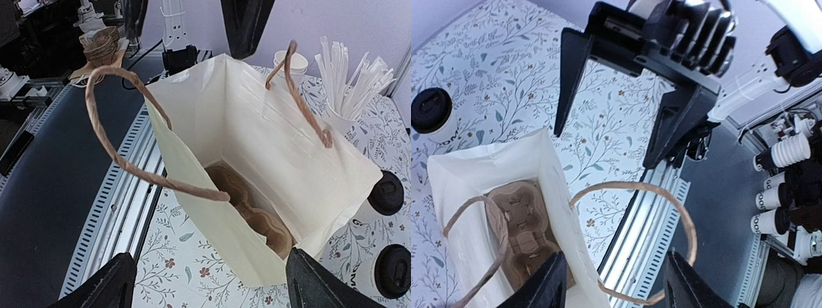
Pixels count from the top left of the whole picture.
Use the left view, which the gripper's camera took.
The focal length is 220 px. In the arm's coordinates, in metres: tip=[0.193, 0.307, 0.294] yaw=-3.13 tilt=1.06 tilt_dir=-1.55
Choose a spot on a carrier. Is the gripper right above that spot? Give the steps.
Carrier: at (245, 210)
Where the gripper would land: (211, 282)
Gap right in the picture: about 0.061 m
Gap up in the picture: about 0.117 m
Picture right, in the arm's axes = (cos(yaw), sin(yaw)) = (cos(-3.13), sin(-3.13)) = (-1.000, -0.012)
Picture up, in the arm's axes = (-sin(yaw), cos(yaw)) = (0.012, -1.000)
Move = gap right * picture right + gap up * picture up = 0.061 * (-1.000, -0.012) + 0.117 * (0.012, -1.000) = (-0.060, -0.118) m
Target = tip + move = (0.193, 0.307) + (-0.060, -0.118) = (0.133, 0.189) m
Length of the move = sqrt((-0.060)^2 + (-0.118)^2) = 0.132 m
Lined up (within 0.02 m)? 0.132 >= 0.02, so no
